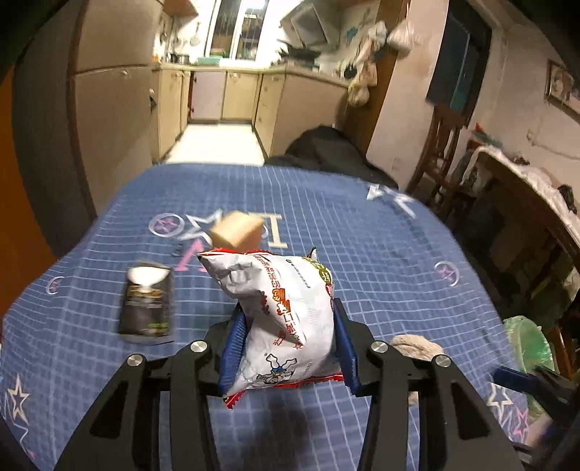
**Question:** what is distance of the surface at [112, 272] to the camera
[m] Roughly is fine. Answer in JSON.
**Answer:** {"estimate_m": 0.18}

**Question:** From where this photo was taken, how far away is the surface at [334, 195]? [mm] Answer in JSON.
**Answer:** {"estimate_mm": 360}

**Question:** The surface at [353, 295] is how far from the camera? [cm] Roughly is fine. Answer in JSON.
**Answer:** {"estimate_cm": 22}

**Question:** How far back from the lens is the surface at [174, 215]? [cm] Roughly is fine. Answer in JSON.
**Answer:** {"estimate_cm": 26}

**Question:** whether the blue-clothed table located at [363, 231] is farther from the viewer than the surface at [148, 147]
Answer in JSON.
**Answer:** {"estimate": false}

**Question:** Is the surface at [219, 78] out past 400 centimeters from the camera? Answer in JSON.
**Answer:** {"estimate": false}

